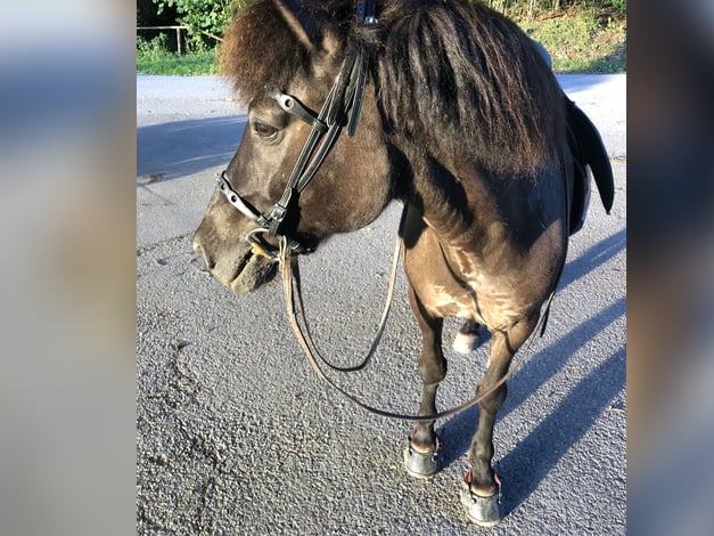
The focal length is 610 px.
Measure how far the bridle seen at column 296, row 184 and the horse seen at column 412, row 152 are from each other. [feet] No need to be exact. Reply in plain English.
Estimated: 1 ft.
